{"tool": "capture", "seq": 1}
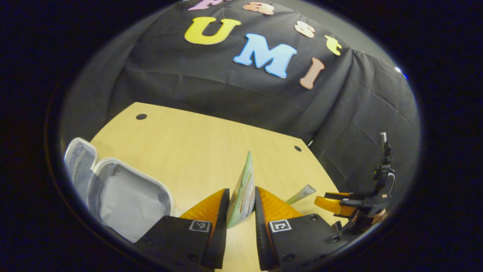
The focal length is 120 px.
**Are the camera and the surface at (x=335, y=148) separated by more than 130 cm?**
No.

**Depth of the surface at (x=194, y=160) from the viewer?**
~39.0 cm.

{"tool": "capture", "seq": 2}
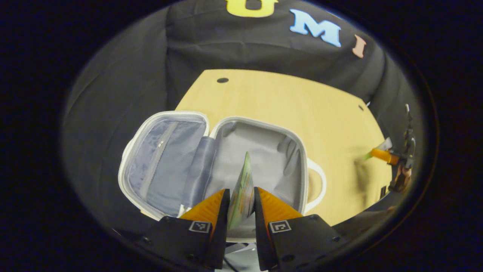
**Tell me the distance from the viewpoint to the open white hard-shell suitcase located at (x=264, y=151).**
~33.8 cm.

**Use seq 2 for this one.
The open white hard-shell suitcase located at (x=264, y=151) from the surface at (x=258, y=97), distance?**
~29.4 cm.

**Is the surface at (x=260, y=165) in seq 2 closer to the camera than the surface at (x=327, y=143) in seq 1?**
Yes.

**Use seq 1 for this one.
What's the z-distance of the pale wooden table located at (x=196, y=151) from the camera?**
~43.0 cm.

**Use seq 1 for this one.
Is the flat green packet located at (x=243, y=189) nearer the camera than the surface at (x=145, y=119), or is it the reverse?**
The flat green packet located at (x=243, y=189).

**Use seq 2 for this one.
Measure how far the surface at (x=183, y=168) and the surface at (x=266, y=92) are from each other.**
~49.5 cm.

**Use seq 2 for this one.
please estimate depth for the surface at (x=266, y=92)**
~52.5 cm.

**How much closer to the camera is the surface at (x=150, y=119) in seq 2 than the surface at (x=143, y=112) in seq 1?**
17.7 cm.

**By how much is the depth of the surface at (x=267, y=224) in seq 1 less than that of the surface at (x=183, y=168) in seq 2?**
20.7 cm.

